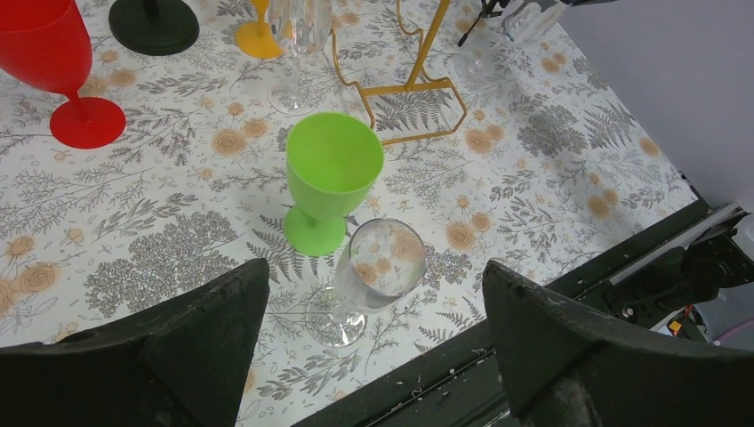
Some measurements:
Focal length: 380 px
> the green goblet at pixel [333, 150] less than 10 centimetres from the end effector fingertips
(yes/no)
No.
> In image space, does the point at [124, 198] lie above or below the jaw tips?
Above.
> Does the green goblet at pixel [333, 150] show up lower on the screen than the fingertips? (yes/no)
No.
